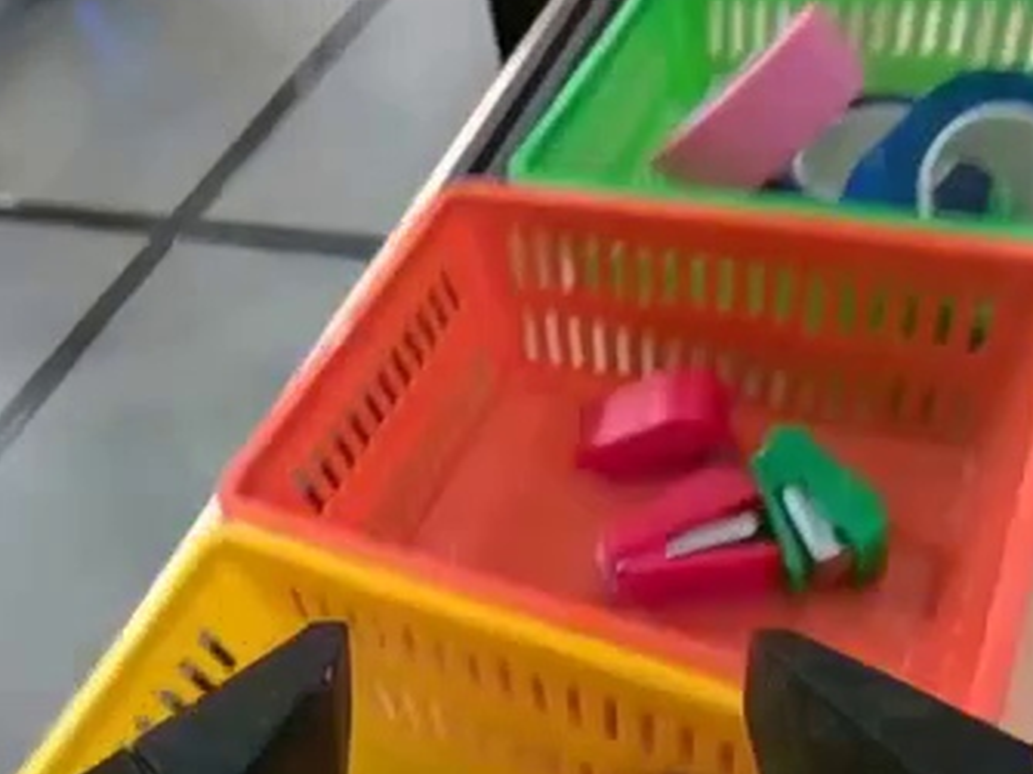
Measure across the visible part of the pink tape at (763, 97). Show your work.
Real size ≈ 2.8 cm
Edges: (731, 79), (801, 153)
Apparent size = √((801 - 731)² + (153 - 79)²) = 102 px
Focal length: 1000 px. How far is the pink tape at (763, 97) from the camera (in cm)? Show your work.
Distance from the camera = focal length × real size / apparent size = 1000 × 2.8 / 102 = 27.5 cm
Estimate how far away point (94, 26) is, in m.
2.680
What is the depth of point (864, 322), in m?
0.227
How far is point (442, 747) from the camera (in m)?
0.217
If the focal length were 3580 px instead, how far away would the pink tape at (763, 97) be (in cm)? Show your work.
Distance from the camera = focal length × real size / apparent size = 3580 × 2.8 / 102 = 98.3 cm
